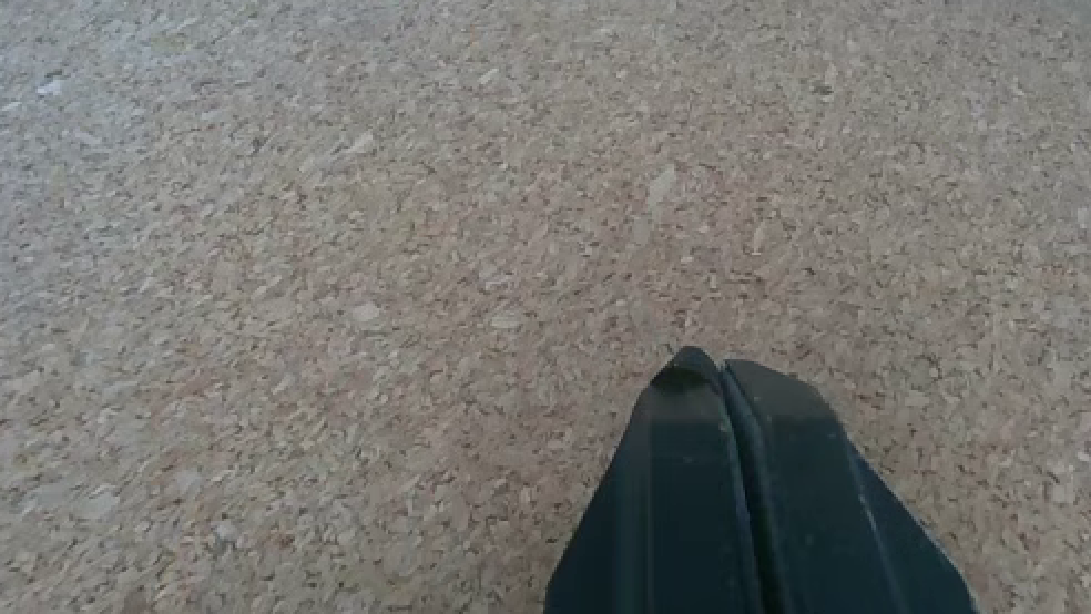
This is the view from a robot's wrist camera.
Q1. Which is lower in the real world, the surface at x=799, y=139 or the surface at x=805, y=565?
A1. surface at x=799, y=139

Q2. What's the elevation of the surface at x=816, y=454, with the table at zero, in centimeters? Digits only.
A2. 1.9

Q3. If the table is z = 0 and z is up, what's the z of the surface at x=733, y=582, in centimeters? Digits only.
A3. 2.5

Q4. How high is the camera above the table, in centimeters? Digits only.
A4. 8.8

